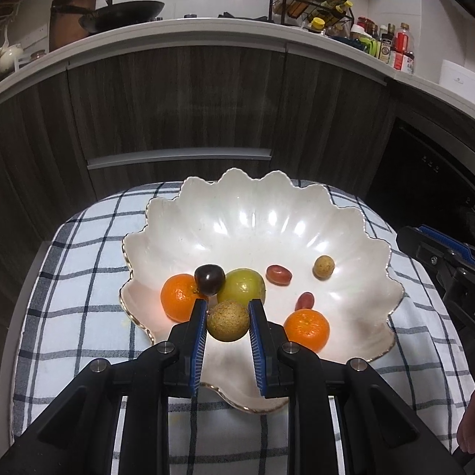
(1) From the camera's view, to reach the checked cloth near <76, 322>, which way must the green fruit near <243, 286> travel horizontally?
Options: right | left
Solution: left
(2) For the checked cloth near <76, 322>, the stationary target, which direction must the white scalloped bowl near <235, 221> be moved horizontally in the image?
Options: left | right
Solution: left
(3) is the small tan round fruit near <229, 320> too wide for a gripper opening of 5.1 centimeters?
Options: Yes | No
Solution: No
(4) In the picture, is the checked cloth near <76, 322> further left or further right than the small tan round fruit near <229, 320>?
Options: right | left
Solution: left
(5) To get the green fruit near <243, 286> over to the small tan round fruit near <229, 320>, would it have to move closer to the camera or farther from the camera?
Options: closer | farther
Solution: closer
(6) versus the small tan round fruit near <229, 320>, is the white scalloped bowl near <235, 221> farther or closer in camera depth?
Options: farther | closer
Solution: farther
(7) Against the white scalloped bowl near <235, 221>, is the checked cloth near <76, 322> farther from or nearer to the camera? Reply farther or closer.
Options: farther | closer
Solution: closer
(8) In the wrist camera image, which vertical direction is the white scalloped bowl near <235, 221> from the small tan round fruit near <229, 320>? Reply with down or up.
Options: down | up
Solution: up
